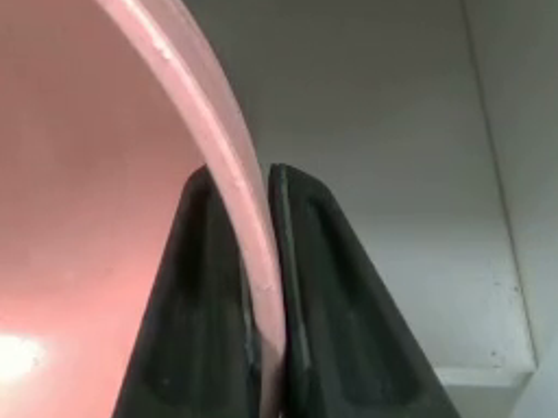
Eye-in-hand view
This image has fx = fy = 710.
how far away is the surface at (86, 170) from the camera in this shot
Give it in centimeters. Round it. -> 14 centimeters
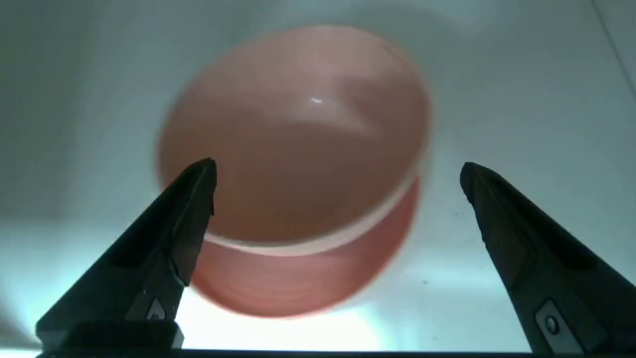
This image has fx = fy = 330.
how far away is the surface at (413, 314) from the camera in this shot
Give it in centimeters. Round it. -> 17 centimeters
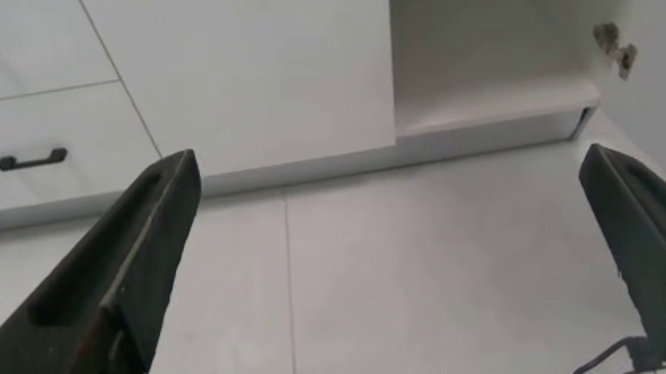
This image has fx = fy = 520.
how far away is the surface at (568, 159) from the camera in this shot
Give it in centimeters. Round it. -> 98 centimeters
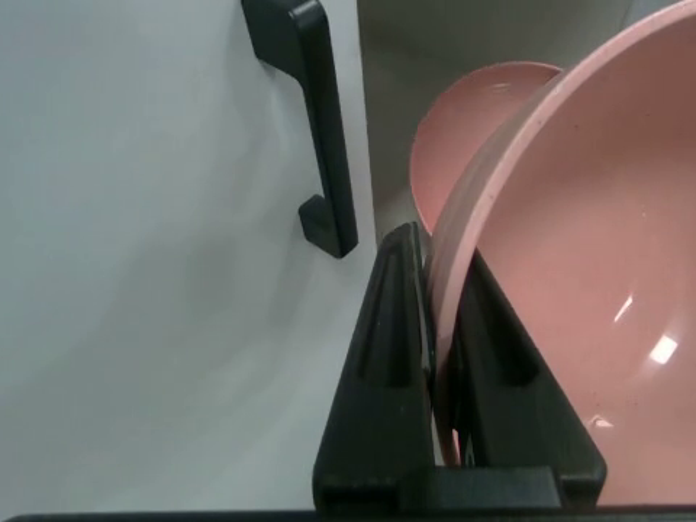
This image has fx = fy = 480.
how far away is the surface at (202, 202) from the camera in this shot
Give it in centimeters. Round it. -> 15 centimeters
